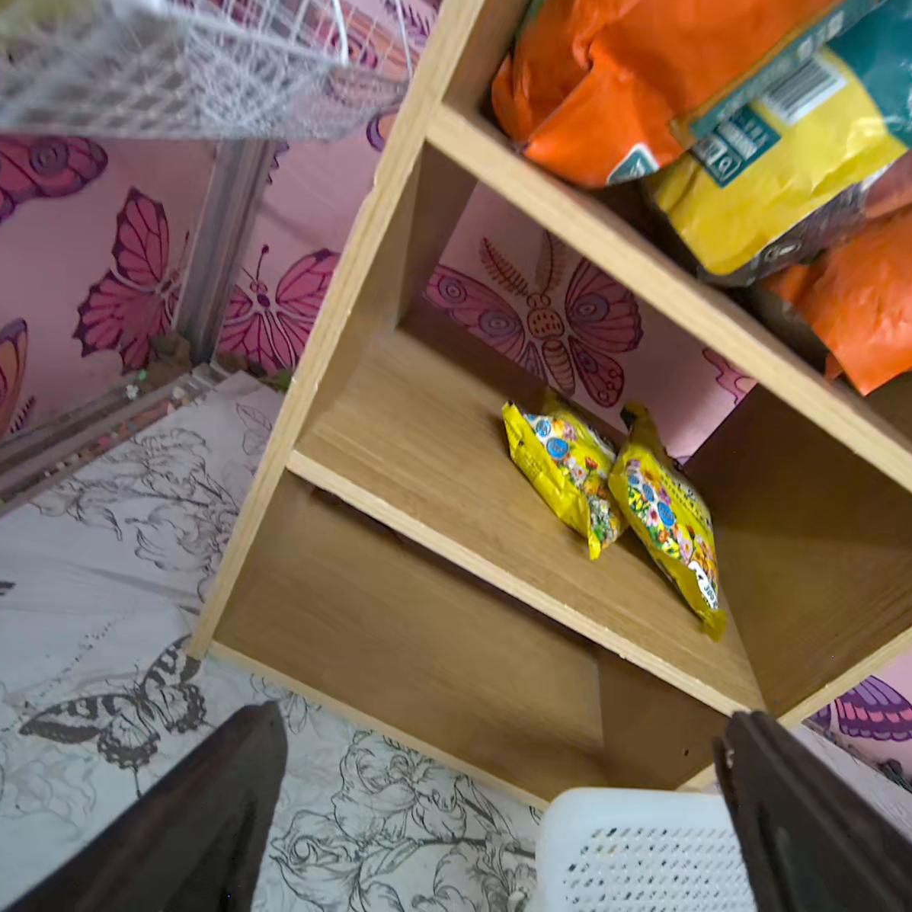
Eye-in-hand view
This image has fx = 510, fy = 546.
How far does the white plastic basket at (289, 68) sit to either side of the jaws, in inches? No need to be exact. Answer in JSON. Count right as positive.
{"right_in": -3}
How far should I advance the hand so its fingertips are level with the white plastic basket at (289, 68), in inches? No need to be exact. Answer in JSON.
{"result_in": 7}
